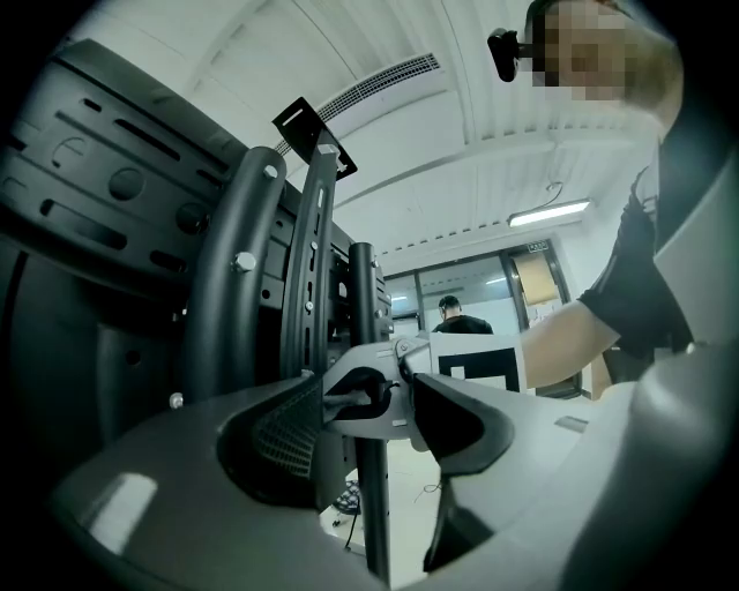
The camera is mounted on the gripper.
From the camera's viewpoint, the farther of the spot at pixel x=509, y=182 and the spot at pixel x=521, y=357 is the spot at pixel x=509, y=182.
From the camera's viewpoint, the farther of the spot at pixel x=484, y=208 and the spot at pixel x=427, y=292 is the spot at pixel x=427, y=292.
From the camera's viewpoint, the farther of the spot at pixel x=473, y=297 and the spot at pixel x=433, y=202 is the spot at pixel x=473, y=297.
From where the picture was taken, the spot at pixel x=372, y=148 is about 1.1 metres away.
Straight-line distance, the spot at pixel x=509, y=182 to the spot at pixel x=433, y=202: 1.0 metres.
